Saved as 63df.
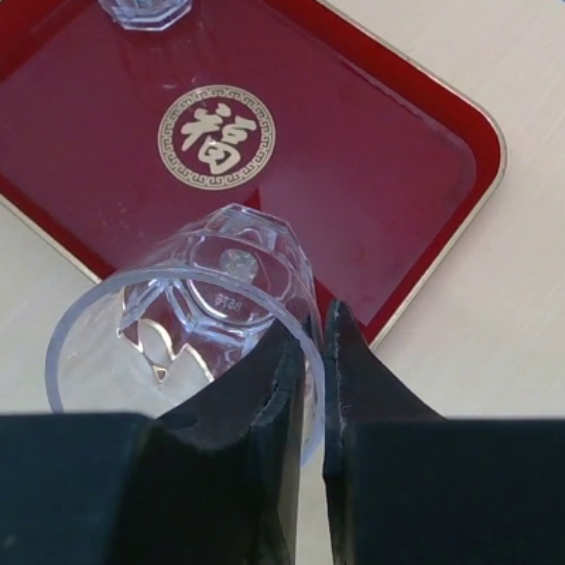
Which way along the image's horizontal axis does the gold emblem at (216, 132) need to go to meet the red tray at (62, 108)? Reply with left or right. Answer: Left.
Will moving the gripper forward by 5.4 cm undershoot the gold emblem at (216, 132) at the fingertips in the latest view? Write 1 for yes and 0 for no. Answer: 1
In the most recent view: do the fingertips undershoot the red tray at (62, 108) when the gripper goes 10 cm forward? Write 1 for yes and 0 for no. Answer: 1
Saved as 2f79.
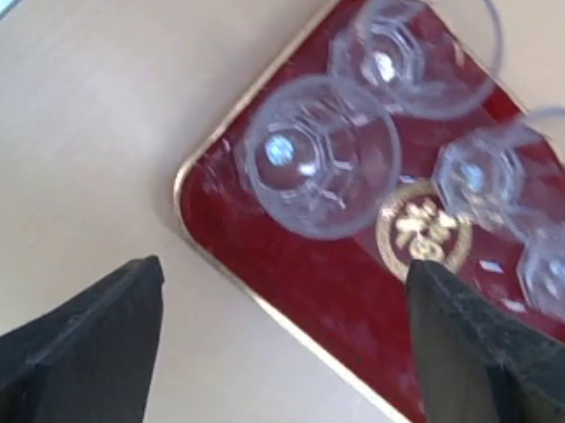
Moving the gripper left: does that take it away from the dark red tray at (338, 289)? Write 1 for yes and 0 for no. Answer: 1
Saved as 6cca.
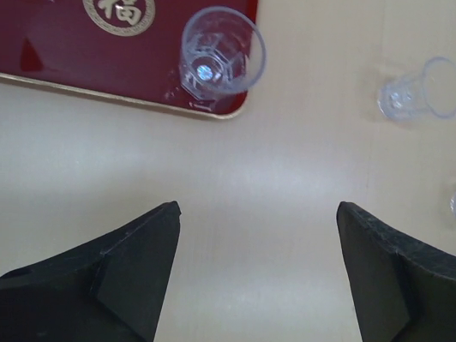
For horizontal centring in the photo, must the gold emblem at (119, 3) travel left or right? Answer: Right.
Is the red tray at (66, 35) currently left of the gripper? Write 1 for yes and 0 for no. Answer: 1
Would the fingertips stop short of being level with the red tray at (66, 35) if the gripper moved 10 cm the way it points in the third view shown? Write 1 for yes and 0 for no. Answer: 1
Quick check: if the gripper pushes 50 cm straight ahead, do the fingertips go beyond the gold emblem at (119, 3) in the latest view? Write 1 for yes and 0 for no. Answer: 1
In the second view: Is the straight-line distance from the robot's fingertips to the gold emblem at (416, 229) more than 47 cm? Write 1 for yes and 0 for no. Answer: 0
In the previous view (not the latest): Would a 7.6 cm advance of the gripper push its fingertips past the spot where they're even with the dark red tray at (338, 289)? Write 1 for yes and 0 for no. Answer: 0
